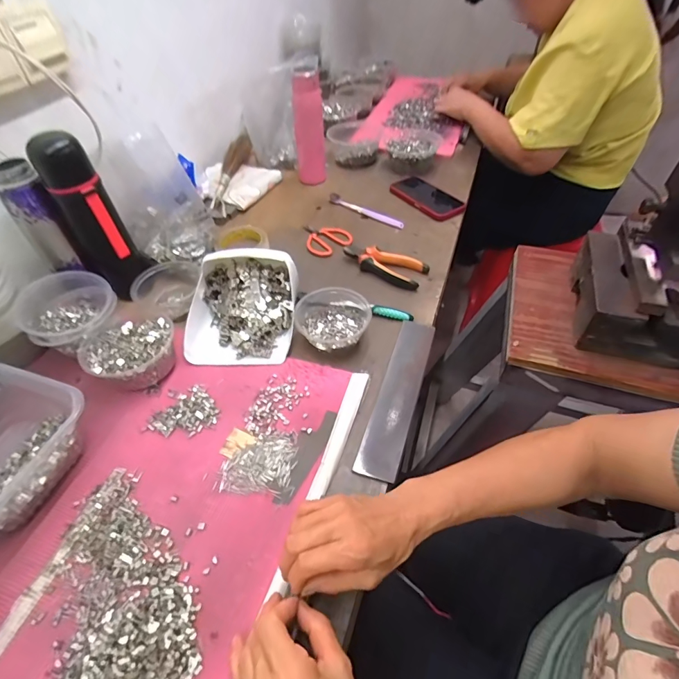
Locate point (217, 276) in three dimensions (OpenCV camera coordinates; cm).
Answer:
(-19.3, -10.0, 61.1)

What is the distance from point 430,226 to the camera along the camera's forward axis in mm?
764

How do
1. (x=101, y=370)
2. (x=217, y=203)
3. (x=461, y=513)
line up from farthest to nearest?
(x=217, y=203) > (x=101, y=370) > (x=461, y=513)

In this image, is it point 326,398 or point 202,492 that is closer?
point 202,492

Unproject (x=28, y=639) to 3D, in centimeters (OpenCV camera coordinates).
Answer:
(-27.8, 26.8, 34.7)

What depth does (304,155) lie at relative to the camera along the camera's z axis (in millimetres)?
872

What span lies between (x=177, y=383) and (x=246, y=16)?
102.8 cm

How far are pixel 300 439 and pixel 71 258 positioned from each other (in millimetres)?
461

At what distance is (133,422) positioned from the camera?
1.607 feet

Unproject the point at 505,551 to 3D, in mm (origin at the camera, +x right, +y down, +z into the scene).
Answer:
(229, 293, 537)

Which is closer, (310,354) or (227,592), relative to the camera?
(227,592)

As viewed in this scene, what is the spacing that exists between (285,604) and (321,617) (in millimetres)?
32

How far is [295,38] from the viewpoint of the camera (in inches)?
45.21

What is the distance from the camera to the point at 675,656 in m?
0.232

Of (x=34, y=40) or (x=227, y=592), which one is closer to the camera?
(x=227, y=592)

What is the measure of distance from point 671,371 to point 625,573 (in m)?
0.399

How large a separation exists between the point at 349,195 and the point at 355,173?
0.131 m

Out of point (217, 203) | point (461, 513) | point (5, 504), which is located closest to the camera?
point (461, 513)

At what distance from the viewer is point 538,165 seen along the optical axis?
3.083 ft

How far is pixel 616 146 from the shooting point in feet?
3.023

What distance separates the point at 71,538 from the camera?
0.398m

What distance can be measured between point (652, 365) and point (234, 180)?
851 mm

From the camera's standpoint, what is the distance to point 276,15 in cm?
107.5
